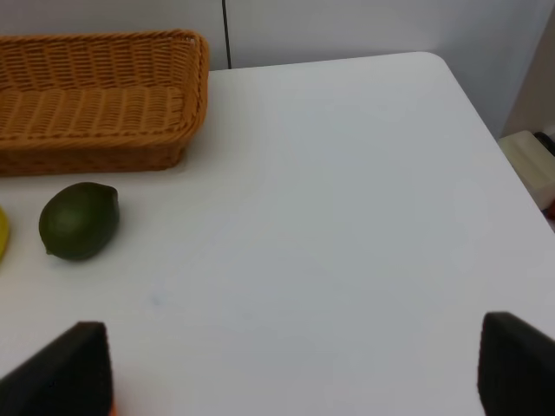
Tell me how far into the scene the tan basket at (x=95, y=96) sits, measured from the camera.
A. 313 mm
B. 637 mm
B
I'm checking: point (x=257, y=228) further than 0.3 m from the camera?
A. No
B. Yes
B
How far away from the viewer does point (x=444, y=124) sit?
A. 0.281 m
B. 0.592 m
B
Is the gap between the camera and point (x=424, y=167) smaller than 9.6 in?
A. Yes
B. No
B
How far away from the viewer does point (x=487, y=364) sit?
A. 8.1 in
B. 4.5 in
B
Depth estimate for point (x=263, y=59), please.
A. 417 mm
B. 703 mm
B
